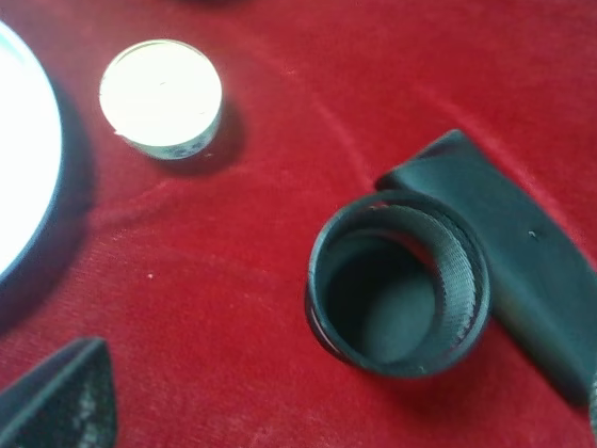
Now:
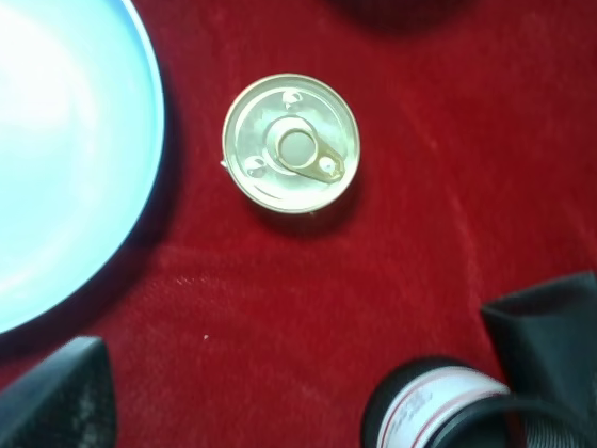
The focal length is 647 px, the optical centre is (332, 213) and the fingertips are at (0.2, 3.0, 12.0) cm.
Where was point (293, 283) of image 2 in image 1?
[210, 213]
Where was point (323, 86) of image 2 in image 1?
[178, 45]
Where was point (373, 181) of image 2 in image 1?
[251, 116]
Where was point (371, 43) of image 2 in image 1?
[216, 14]
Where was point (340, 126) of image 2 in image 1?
[198, 69]
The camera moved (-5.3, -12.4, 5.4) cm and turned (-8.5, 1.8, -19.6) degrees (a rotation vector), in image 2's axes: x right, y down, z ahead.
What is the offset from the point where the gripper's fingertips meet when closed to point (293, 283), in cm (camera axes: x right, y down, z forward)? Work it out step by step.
Same point in image 1: (210, 213)
Lens distortion: small
Corrected for the turn = (210, 213) rotated by (8.5, -1.8, 19.6) degrees = (211, 72)
Parallax in y = 72 - 283 = -211 px
Pixels from centre = 72 - 213 = -141 px
Depth = (focal length * move down - pixels from centre * move ahead) / parallax = (647 * (-12.4) - (-141) * 5.4) / (-211) = (-8022.8 - (-761.4)) / (-211) = -7261.4 / (-211) = 34.4 cm
Right of the camera = (x - centre x) * depth / focal length = (293 - 332) * 34.4 / 647 = -2.1 cm
Down from the camera = (y - centre y) * depth / focal length = (283 - 213) * 34.4 / 647 = 3.7 cm
Offset = (right, down, depth) - fingertips = (-2.1, 3.7, 34.4) - (0.2, 3.0, 12.0) = (-2.3, 0.7, 22.4) cm
Between the fingers? no
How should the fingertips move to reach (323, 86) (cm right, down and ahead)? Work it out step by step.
Same point in image 1: (178, 45)
Lens distortion: small
Corrected for the turn = (178, 45) rotated by (8.5, -1.8, 19.6) degrees = (234, -112)
Parallax in y = -112 - 86 = -198 px
Pixels from centre = -112 - 213 = -325 px
Depth = (focal length * move down - pixels from centre * move ahead) / parallax = (647 * (-12.4) - (-325) * 5.4) / (-198) = (-8022.8 - (-1755)) / (-198) = -6267.8 / (-198) = 31.7 cm
Right of the camera = (x - centre x) * depth / focal length = (323 - 332) * 31.7 / 647 = -0.4 cm
Down from the camera = (y - centre y) * depth / focal length = (86 - 213) * 31.7 / 647 = -6.2 cm
Offset = (right, down, depth) - fingertips = (-0.4, -6.2, 31.7) - (0.2, 3.0, 12.0) = (-0.6, -9.2, 19.7) cm
Between the fingers? no
